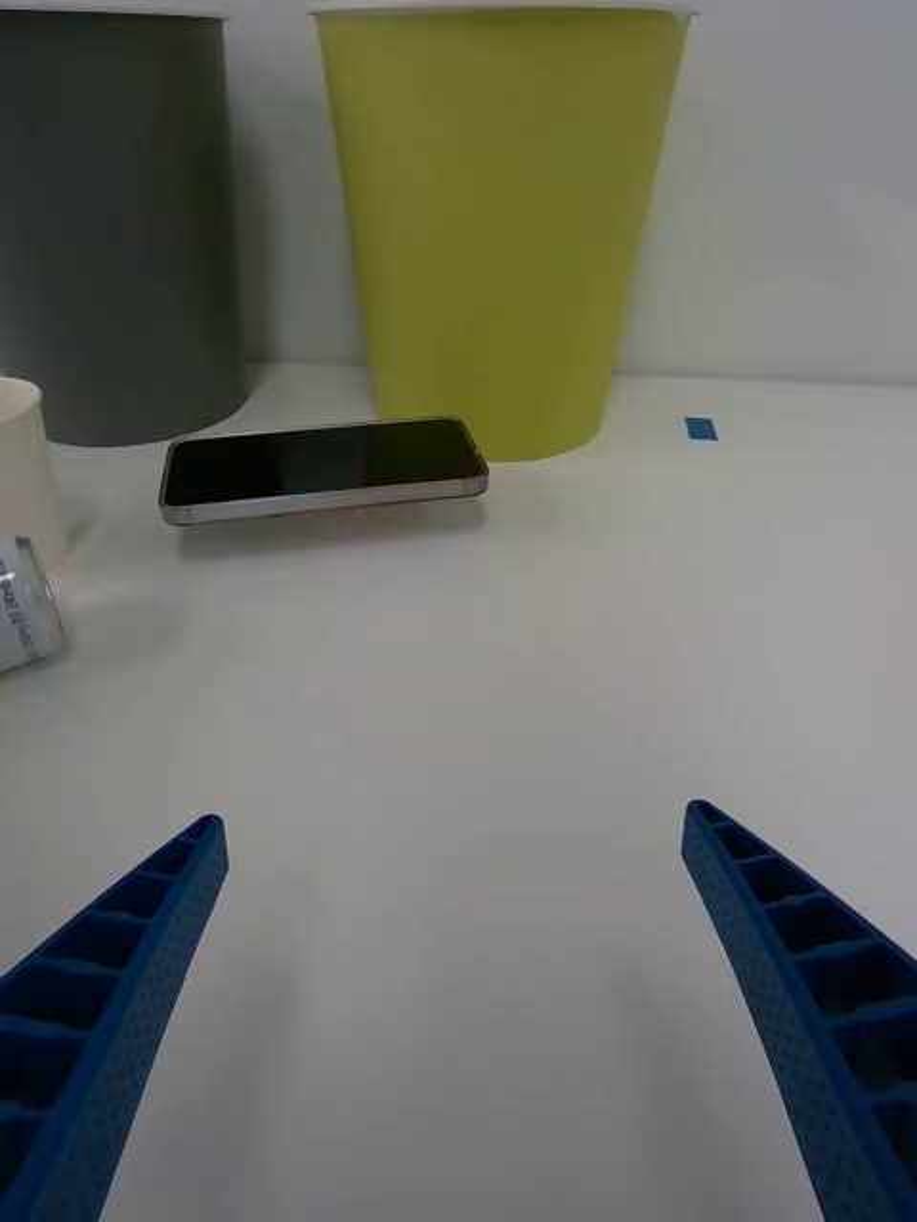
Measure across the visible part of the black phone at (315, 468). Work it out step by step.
True size ≈ 16.1 cm
Edges: (161, 485), (478, 451)
Size in pixels = √((478 − 161)² + (485 − 451)²) = 319 px
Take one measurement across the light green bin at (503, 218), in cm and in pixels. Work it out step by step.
True size ≈ 22.5 cm
Edges: (503, 10), (512, 461)
Size in pixels = √((512 − 503)² + (461 − 10)²) = 451 px
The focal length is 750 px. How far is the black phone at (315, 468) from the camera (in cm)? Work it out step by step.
Depth = focal length × true size / size in pixels = 750 × 16.1 / 319 = 37.9 cm
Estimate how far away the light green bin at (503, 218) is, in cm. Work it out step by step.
Depth = focal length × true size / size in pixels = 750 × 22.5 / 451 = 37.4 cm
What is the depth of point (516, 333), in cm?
42.4
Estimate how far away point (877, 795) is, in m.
0.26
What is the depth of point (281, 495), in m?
0.36
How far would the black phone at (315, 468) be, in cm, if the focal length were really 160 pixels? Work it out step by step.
Depth = focal length × true size / size in pixels = 160 × 16.1 / 319 = 8.1 cm
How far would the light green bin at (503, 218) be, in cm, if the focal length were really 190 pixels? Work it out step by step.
Depth = focal length × true size / size in pixels = 190 × 22.5 / 451 = 9.5 cm
